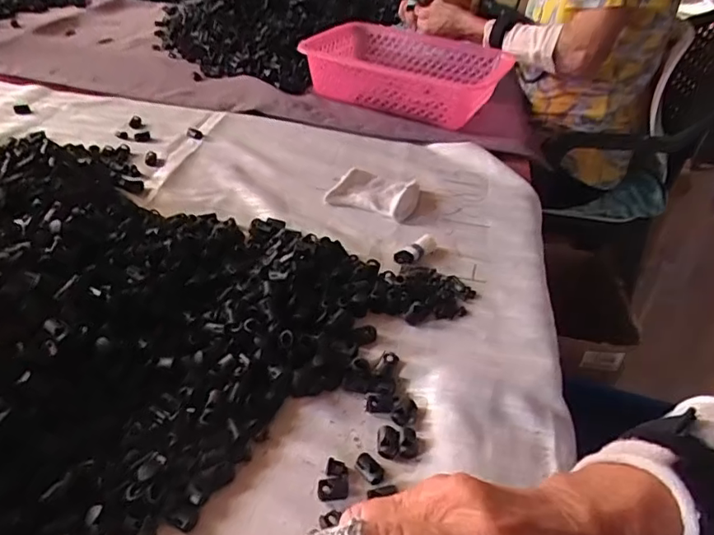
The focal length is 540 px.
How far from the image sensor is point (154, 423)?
363mm

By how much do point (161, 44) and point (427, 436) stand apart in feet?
2.808

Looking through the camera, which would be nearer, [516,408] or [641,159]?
[516,408]

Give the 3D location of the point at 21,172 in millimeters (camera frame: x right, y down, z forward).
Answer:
(-313, -89, 504)

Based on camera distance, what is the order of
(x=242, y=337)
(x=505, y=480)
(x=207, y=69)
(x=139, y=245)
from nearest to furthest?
(x=505, y=480), (x=242, y=337), (x=139, y=245), (x=207, y=69)

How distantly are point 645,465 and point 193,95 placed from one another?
735mm

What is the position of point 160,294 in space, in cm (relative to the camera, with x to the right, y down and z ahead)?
(-16.1, 2.2, 44.2)

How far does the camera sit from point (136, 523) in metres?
0.319

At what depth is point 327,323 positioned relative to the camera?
437 mm

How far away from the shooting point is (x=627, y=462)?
0.261m

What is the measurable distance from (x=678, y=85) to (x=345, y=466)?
0.703 m

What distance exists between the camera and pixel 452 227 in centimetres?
56.2

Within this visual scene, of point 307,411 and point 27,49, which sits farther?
point 27,49

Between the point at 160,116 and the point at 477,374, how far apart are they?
21.97 inches

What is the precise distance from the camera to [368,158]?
26.46 inches

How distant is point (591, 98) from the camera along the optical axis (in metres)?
0.702

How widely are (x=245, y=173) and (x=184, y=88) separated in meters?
0.258

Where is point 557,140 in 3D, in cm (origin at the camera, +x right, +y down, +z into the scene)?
(27.0, -17.2, 72.0)

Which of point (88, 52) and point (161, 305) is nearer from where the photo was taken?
point (161, 305)

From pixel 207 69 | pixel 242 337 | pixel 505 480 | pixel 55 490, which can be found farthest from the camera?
pixel 207 69

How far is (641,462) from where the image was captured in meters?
0.257

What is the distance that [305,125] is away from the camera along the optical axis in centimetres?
72.8

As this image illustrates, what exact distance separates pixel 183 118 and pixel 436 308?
1.556ft
